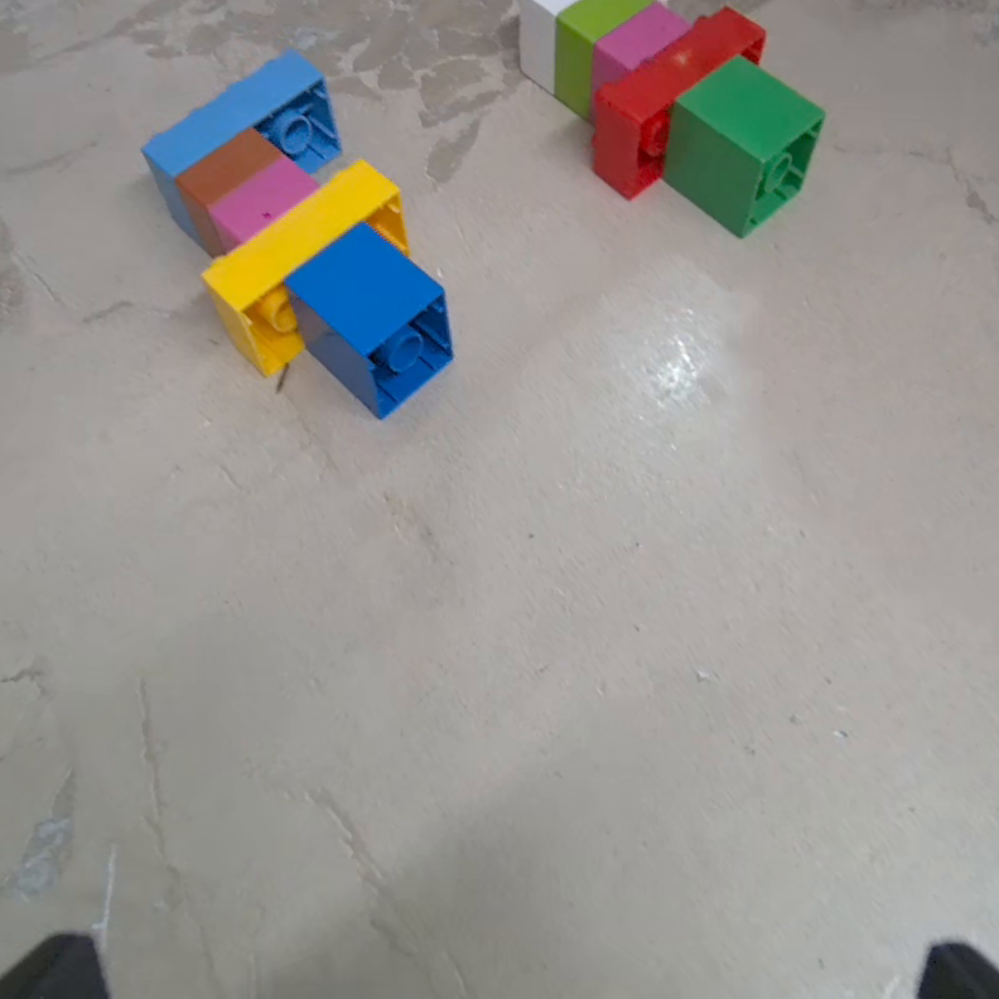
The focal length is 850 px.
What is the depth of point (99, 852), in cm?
20.7
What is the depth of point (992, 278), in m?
0.276
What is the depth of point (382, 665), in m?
0.225
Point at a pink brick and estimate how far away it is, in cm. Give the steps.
Pixel: (244, 213)
Opposite edges: (217, 232), (301, 169)
Apparent size = √((301 - 217)² + (232 - 169)²) = 105 px
True size ≈ 3.1 cm
Distance from the camera = focal length × true size / apparent size = 850 × 3.1 / 105 = 25.1 cm
